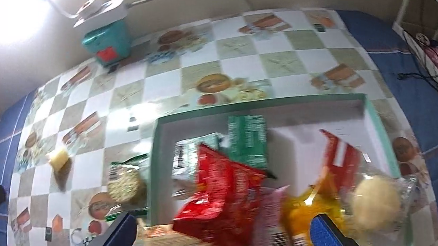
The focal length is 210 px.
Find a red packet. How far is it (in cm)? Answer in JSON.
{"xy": [221, 199], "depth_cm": 16.3}
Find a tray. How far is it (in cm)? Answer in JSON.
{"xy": [384, 134], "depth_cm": 20.4}
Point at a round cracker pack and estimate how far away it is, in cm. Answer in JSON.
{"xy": [126, 183], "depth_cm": 23.2}
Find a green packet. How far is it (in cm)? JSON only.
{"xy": [248, 140], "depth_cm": 22.6}
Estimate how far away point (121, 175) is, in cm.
23.8
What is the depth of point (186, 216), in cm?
16.1
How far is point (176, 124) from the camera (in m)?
0.26
